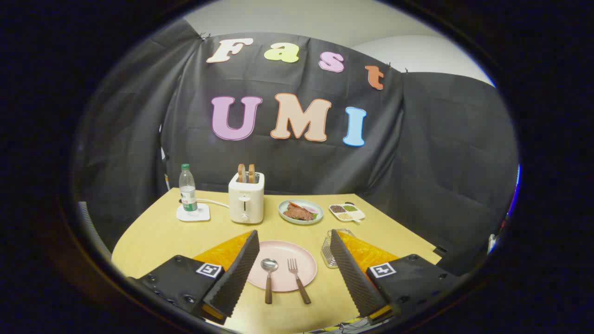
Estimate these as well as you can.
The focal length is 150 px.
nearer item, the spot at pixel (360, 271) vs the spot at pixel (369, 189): The spot at pixel (360, 271).
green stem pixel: Not in view.
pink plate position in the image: (304, 260)
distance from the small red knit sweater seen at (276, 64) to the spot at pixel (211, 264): Not in this picture.
